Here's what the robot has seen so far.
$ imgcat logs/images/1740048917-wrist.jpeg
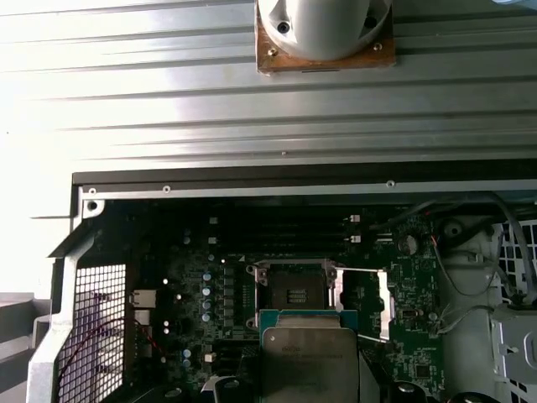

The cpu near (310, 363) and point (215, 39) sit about 0.387 metres from each other.
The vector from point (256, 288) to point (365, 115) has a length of 0.227 metres.
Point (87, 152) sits 0.400 metres from the camera.
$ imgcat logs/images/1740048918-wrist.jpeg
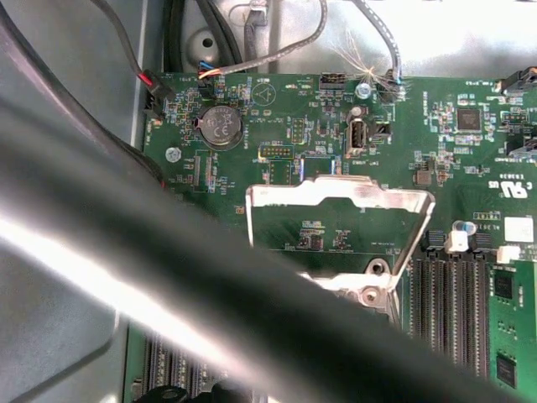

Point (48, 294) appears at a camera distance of 0.109 metres.
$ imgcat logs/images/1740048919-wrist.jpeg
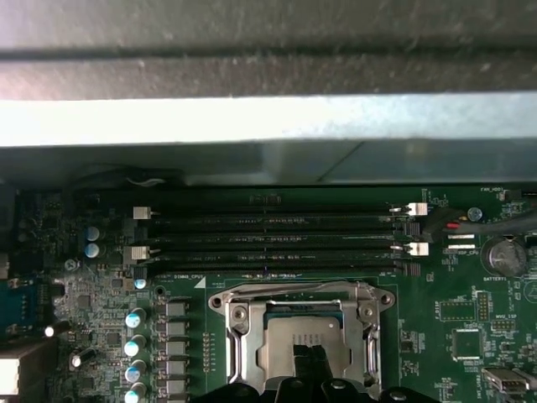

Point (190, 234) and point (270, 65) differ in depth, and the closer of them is point (270, 65).
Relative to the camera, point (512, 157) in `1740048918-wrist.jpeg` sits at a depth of 0.160 metres.
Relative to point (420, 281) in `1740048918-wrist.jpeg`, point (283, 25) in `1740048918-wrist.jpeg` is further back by 0.035 metres.
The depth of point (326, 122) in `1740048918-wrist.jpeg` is 0.166 metres.
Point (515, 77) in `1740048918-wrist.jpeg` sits 0.157 metres from the camera.
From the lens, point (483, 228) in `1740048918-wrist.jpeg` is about 0.157 metres away.
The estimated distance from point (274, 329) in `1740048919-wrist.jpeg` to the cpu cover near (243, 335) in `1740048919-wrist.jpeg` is 0.018 metres.
